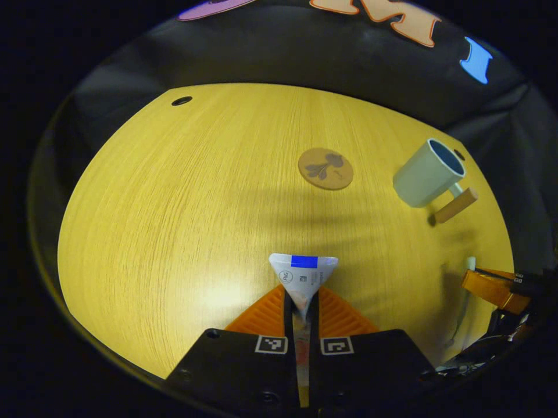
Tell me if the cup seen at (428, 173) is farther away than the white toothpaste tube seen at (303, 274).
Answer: yep
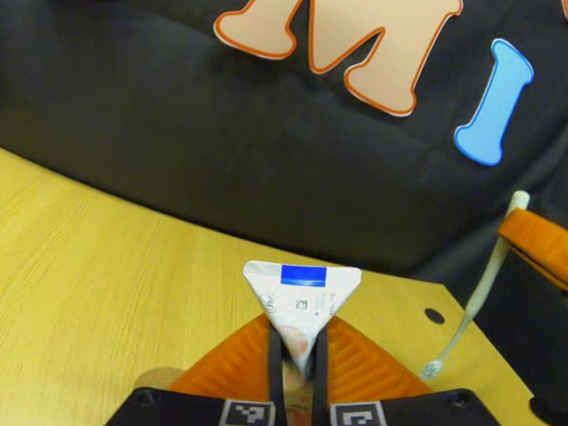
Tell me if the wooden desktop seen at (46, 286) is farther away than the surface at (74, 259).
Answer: nope
